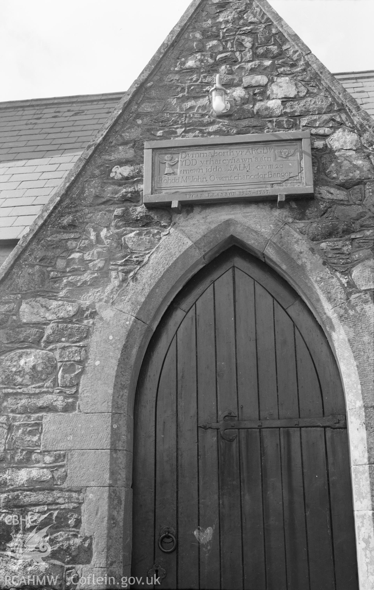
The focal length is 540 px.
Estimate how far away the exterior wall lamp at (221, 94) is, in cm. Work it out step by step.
Edges: (217, 73), (226, 115)
True span ≈ 33.2 cm
Span in the image = √((226 − 217)² + (115 − 73)²) = 43 px
Distance from the camera = focal length × true span / span in the image = 540 × 33.2 / 43 = 416.9 cm
